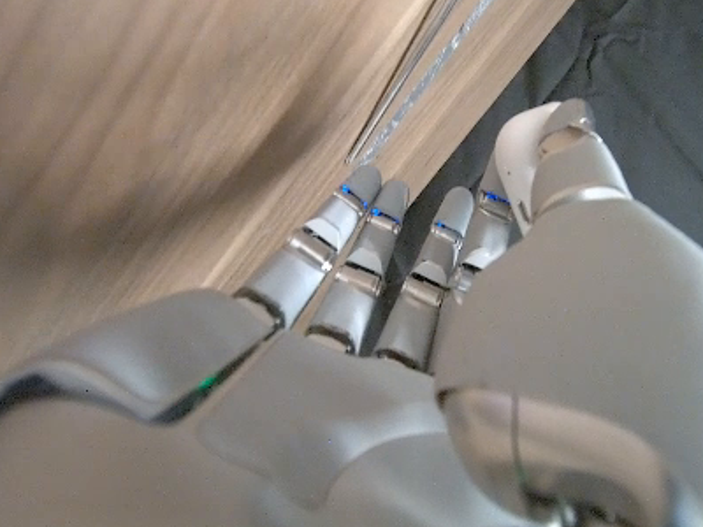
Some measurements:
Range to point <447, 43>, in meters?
0.258 m from the camera.
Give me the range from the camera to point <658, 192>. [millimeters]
Depth: 461 mm.
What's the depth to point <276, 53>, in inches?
That's 6.1 in.
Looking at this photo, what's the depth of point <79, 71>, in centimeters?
Somewhere near 11.3 cm.
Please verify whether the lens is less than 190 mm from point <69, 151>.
yes
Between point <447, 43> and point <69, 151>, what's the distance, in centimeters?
About 22.2 cm, straight-line.
